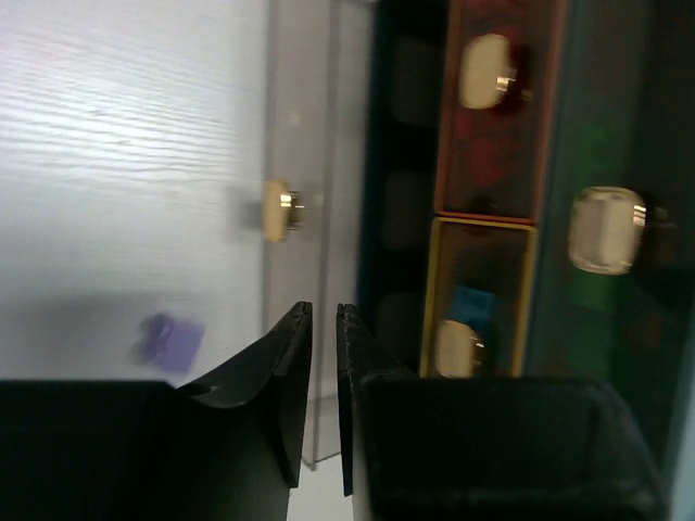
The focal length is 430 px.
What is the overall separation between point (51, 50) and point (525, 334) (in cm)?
29.7

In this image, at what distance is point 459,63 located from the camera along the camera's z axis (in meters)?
0.266

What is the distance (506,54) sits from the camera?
0.230 meters

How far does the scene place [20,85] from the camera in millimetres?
216

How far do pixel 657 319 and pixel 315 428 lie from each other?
26.7 centimetres

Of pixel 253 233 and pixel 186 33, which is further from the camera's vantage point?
pixel 253 233

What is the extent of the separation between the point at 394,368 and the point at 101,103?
0.236 meters

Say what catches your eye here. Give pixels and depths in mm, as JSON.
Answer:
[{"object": "yellow-framed drawer", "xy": [430, 293], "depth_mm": 294}, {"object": "blue brick", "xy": [469, 302], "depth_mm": 270}, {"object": "red-framed drawer", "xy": [487, 147], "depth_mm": 254}]

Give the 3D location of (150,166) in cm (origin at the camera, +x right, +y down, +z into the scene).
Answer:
(-11.5, -6.0, 25.8)

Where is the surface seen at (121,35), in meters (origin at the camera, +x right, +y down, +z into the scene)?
(-0.123, -0.130, 0.238)

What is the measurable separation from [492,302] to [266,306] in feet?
0.526

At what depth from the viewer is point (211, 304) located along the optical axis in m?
0.295

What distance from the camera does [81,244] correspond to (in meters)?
0.243

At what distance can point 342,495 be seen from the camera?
399 millimetres

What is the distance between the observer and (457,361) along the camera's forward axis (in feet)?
0.867

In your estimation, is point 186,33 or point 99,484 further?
point 186,33

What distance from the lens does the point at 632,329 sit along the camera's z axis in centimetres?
19.6

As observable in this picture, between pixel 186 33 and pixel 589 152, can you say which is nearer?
pixel 589 152
